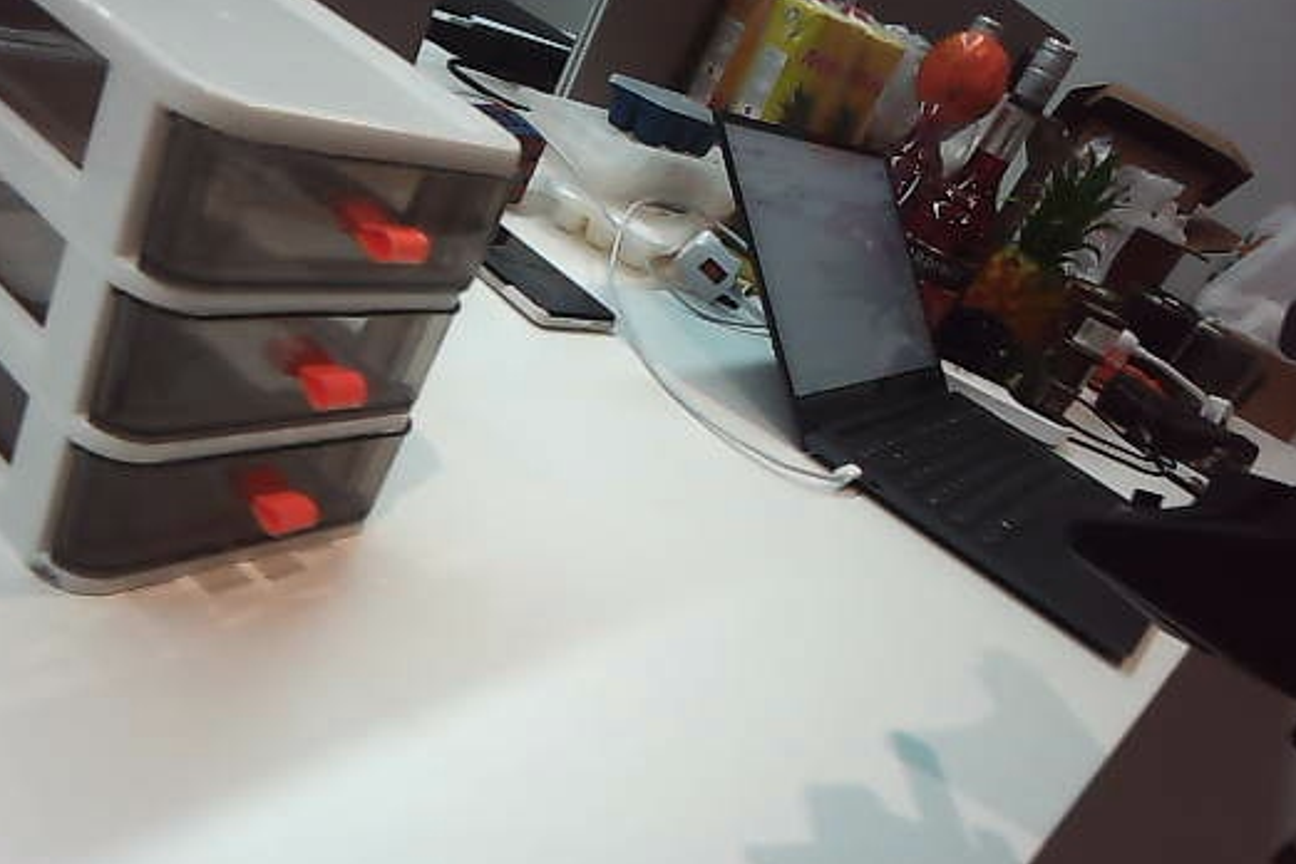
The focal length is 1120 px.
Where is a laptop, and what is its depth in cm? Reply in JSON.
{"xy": [969, 480], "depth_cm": 75.9}
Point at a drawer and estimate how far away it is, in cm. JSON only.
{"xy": [132, 517], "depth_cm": 33.7}
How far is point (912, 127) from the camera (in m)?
1.04
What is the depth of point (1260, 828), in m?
1.52
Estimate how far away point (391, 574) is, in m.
0.41
